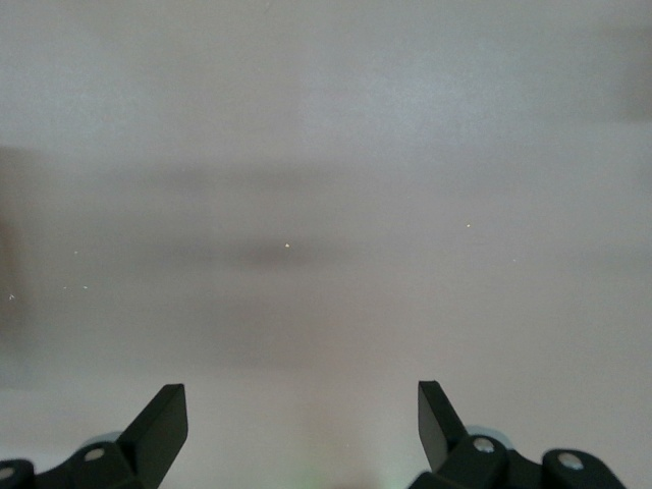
| the spot at pixel x=141, y=275 depth estimate (centimeters) | 58 |
| proximity winner the spot at pixel x=439, y=300 vs the spot at pixel x=132, y=438 | spot at pixel x=132, y=438 |
| depth at the spot at pixel x=144, y=221 (centimeters) | 55 |
| the spot at pixel x=564, y=429 depth value (centimeters) | 60 |
| the spot at pixel x=167, y=203 depth (centimeters) | 54 |
| the spot at pixel x=465, y=202 distance from lens (centimeters) | 52 |
